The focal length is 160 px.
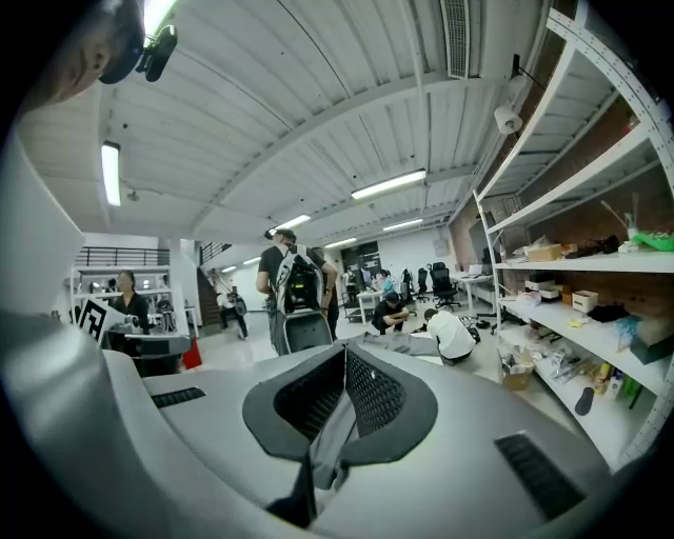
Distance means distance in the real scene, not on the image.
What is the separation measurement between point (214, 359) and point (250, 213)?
3.113 meters

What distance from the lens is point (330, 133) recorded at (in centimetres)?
159.0

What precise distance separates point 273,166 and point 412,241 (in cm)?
421.7

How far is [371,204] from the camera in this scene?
12.696 ft

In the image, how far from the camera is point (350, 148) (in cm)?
191.3

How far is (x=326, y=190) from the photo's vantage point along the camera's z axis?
9.497ft

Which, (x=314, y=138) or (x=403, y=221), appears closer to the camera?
(x=314, y=138)

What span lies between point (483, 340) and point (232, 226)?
5.505 metres

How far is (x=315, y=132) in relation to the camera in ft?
4.401

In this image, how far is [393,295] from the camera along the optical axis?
2414mm

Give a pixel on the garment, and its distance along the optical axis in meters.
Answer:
(400, 343), 0.765 meters

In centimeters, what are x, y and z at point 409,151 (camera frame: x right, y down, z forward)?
(98.5, -178.2, 201.5)

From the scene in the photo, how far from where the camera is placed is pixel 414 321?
10.670 feet

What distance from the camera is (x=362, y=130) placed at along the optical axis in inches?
62.61

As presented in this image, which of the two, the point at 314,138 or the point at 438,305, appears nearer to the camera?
the point at 314,138

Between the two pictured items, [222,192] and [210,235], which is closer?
[222,192]

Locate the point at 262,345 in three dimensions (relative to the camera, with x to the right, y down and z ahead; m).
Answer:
(-1.798, 1.724, 3.066)

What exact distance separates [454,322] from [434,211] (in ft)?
13.093
